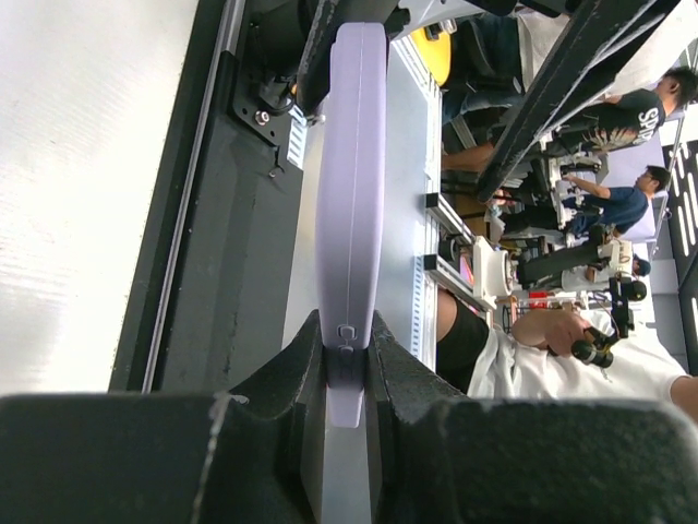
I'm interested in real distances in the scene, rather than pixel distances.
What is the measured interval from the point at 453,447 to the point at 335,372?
3.09 inches

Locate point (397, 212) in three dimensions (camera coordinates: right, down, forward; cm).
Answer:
(7.5, -9.3, 71.1)

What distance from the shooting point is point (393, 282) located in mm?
675

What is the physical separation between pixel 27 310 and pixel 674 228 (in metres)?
5.861

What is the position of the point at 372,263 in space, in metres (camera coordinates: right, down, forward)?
(0.004, -0.001, 0.081)

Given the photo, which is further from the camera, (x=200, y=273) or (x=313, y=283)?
(x=313, y=283)

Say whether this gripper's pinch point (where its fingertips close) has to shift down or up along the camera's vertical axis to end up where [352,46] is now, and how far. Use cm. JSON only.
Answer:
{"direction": "up", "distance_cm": 6.6}

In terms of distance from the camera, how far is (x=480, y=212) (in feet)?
11.893

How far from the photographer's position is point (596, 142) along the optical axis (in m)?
2.920

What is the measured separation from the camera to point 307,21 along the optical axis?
391 millimetres

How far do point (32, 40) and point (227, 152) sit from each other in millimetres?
156

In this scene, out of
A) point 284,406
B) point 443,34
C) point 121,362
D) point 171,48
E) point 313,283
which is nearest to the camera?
point 284,406

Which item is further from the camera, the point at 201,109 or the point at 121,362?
the point at 201,109

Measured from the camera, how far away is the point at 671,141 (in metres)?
4.245

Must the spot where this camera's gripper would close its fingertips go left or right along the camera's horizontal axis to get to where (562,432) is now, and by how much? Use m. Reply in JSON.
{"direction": "right", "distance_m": 0.018}

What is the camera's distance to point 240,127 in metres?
0.401

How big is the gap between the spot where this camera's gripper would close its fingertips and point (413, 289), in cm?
60.3

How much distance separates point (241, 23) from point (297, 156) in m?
0.138

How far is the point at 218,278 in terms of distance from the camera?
0.365 m

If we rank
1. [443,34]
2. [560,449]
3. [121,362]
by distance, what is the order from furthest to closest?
1. [443,34]
2. [121,362]
3. [560,449]

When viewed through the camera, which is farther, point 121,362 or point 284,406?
point 121,362

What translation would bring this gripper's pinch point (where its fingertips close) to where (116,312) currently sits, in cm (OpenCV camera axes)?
(-15.9, 1.3, 13.9)

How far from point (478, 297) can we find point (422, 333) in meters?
0.292

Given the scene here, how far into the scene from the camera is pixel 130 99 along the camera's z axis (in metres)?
0.310

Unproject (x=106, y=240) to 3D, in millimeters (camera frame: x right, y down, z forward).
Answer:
(-166, -19, 286)

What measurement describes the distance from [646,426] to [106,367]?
31.3 centimetres

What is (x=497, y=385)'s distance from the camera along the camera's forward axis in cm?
108.1
